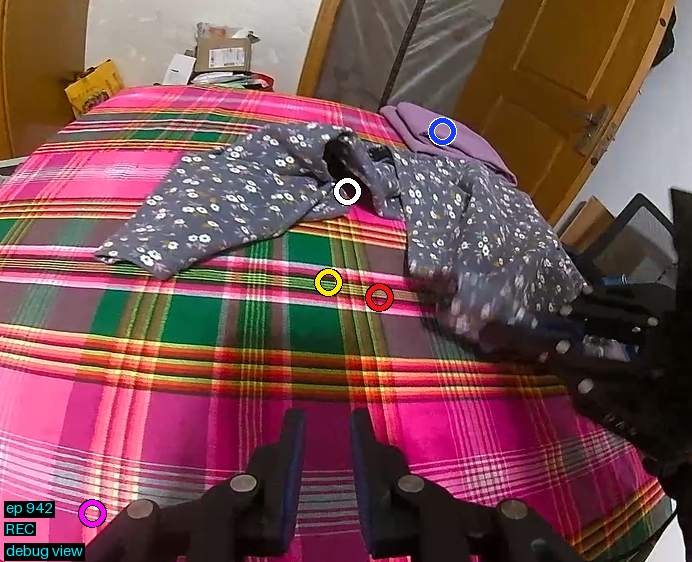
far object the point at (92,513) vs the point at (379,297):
point at (379,297)
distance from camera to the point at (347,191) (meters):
0.34
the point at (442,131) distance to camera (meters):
0.53
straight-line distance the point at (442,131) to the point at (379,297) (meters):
0.42
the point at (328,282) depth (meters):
0.24
